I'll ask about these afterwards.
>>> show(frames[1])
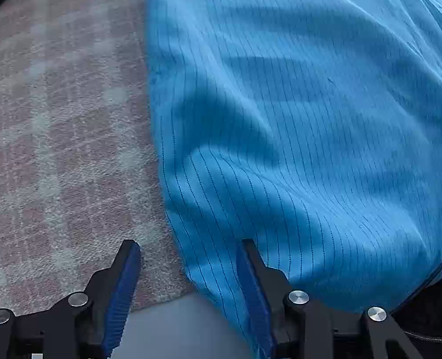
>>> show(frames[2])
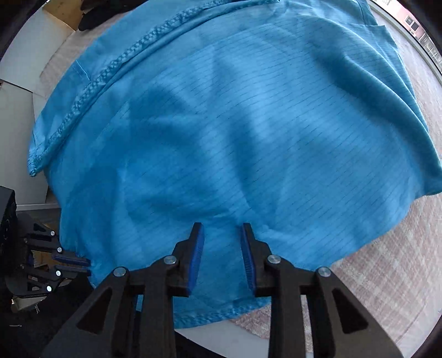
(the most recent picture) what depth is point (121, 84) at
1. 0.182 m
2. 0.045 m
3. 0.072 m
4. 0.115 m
4
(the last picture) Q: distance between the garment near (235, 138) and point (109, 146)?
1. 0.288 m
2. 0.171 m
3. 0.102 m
3
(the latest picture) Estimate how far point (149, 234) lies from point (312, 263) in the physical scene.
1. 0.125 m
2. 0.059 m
1
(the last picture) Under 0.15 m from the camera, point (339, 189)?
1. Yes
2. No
1
